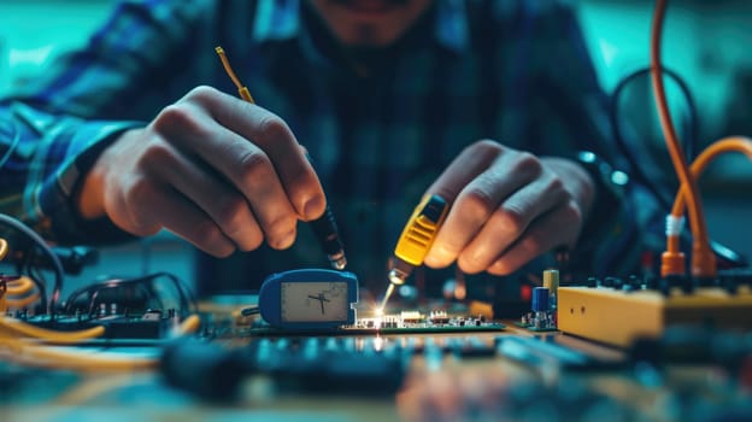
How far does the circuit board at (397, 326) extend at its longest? 122 mm
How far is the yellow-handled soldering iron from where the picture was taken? 394 mm
